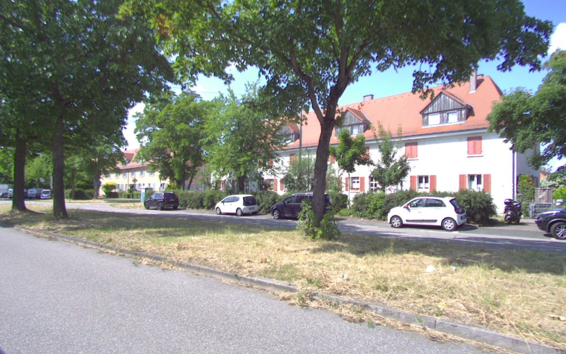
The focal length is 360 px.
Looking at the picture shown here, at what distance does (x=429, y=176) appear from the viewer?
2977 cm

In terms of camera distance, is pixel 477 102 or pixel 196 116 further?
pixel 196 116

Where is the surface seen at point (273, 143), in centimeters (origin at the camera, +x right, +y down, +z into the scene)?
(-81, -267, 2988)

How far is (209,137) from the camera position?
36.6 m

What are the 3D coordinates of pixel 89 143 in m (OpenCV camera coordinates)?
(-12.46, -2.06, 23.04)

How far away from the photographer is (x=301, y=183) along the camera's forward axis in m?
26.8

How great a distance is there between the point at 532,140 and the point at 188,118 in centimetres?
3198

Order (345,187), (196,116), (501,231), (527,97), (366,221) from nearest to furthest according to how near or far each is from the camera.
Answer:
(501,231), (527,97), (366,221), (345,187), (196,116)

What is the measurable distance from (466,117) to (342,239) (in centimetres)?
2413

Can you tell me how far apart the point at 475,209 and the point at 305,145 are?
2375 centimetres

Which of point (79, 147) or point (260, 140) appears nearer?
point (79, 147)

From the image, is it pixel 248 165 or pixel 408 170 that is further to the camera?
pixel 248 165

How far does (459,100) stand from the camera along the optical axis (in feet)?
94.5

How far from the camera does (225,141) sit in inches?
1134

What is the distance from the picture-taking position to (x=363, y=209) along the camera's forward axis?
21.8 metres

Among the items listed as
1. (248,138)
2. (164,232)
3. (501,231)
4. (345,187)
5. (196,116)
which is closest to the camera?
(164,232)

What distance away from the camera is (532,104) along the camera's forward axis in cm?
1622

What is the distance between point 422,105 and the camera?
33.0m

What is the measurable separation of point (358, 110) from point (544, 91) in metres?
23.5

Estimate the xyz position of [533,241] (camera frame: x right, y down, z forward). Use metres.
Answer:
(8.82, 2.21, 12.56)

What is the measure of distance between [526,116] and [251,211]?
17098 mm

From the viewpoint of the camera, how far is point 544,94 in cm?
1582

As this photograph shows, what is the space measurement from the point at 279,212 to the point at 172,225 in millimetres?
10261
